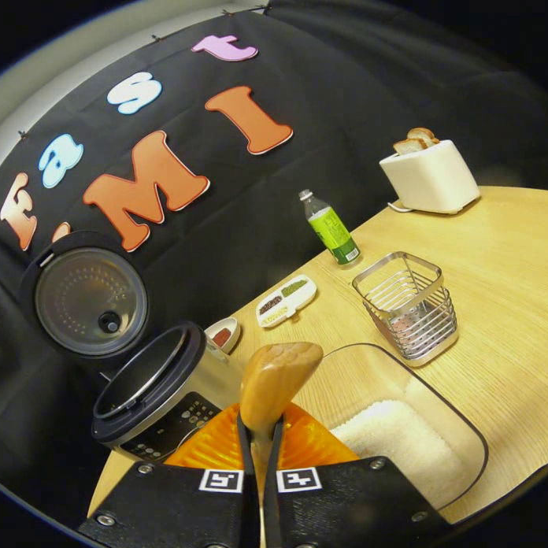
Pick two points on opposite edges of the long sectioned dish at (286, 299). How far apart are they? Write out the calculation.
Actual size ≈ 16.8 cm
Edge pixels: (258, 322), (313, 280)
Size in the image = √((313 - 258)² + (322 - 280)²) = 69 px
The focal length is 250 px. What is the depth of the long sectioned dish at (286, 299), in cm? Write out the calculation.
Depth = focal length · actual size / size in the image = 250 · 16.8 / 69 = 60.9 cm
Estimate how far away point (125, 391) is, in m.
0.334
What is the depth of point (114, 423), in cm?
19.6
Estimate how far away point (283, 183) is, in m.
0.662
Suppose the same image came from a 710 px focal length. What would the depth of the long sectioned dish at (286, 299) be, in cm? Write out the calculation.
Depth = focal length · actual size / size in the image = 710 · 16.8 / 69 = 172.9 cm
